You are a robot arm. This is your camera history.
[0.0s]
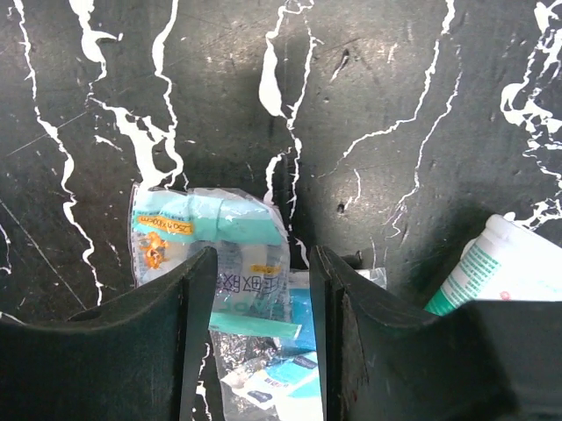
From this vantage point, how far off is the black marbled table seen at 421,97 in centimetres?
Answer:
13.9cm
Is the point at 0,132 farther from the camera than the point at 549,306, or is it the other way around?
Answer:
the point at 0,132
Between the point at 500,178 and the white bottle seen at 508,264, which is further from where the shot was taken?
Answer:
the point at 500,178
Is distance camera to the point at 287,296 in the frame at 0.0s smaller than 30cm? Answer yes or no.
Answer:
yes
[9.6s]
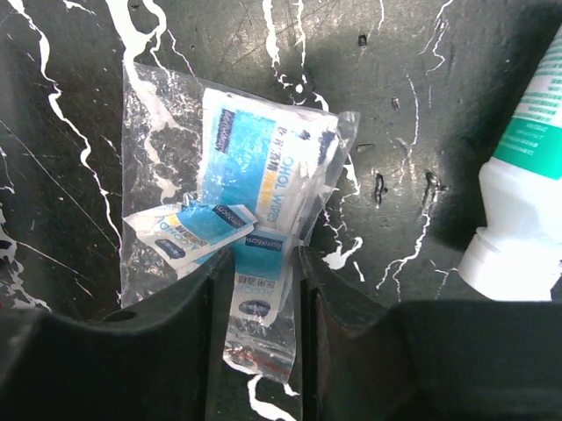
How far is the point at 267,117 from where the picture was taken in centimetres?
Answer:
13.0cm
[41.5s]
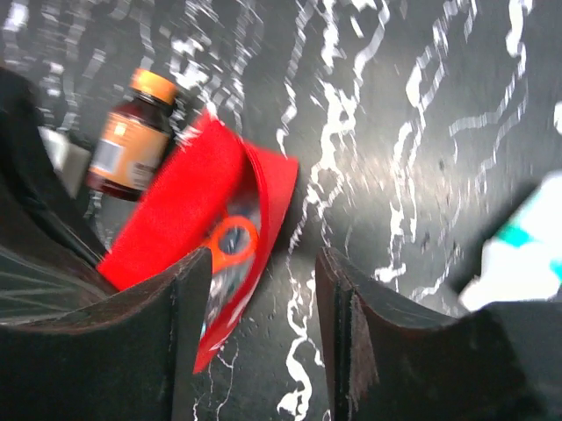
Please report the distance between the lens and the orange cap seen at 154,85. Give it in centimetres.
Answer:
26.0cm
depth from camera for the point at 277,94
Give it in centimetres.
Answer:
27.3cm
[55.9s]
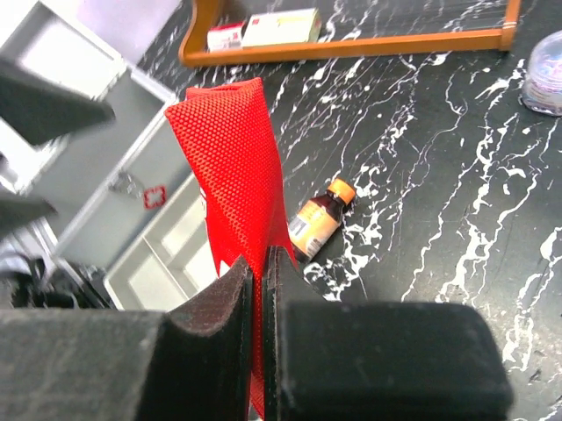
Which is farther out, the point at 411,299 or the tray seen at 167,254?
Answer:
the tray seen at 167,254
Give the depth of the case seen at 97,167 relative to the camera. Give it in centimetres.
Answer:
54.9cm
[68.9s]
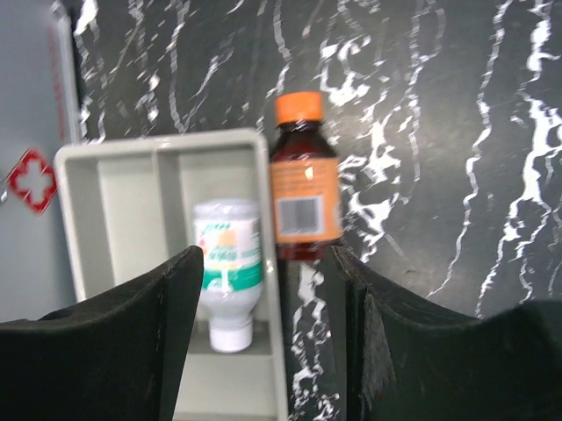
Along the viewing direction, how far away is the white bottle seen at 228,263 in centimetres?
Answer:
20.9cm
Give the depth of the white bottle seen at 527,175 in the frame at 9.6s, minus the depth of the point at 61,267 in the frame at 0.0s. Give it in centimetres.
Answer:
-6.0cm
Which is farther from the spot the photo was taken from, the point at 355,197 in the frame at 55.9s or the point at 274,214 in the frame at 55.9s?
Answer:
the point at 355,197 in the frame at 55.9s
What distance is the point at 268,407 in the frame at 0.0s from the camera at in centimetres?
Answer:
19.5cm
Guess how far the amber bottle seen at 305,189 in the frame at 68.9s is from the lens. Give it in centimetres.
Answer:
19.9cm
